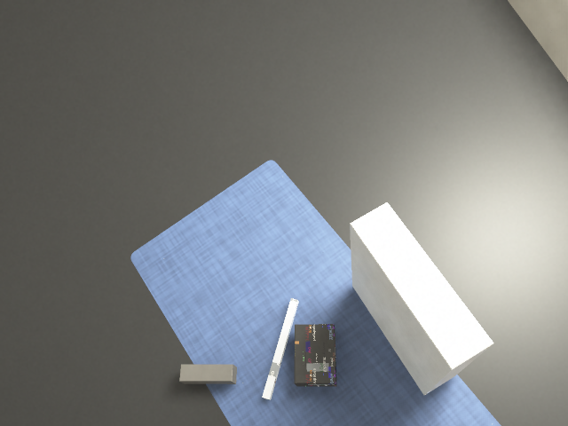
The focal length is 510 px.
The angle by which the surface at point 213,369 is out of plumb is 89 degrees.
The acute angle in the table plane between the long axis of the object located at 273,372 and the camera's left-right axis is 73 degrees.
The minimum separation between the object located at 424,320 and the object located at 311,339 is 50 millimeters.
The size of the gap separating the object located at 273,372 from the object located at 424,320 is 76 millimeters.
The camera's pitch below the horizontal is 64 degrees.
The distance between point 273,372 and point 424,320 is 260 millimeters.
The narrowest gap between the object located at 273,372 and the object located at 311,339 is 8 millimeters.
